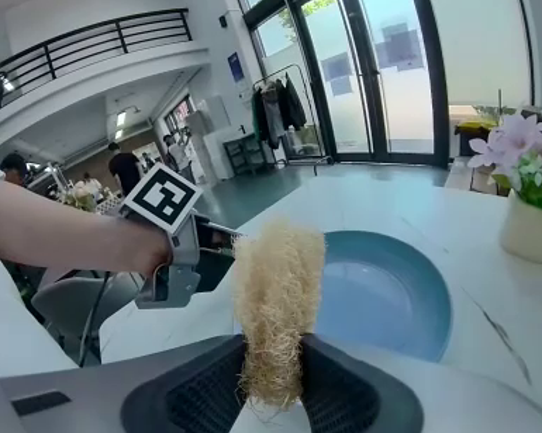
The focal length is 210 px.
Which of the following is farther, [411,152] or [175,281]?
[411,152]

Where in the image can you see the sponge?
(279, 290)

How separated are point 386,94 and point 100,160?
20.560 ft

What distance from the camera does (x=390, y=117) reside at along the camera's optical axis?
2.28m

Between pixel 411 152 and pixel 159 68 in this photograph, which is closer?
pixel 411 152

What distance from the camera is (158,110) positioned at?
513.4 centimetres

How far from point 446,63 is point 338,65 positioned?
1.30 m

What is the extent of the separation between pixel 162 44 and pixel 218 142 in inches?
88.40

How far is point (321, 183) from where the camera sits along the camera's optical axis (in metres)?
0.62

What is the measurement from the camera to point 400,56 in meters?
1.82

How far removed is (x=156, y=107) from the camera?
5179 mm

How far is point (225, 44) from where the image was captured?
3.08 m

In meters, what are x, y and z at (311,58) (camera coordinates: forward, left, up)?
(2.541, -0.548, 2.183)

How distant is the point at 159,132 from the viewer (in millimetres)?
5349

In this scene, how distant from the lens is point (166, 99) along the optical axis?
4.96 m

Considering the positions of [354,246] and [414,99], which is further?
[414,99]

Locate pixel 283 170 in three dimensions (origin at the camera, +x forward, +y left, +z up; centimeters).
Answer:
(361.5, -21.5, 78.9)

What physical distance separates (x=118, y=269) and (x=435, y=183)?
2502 millimetres
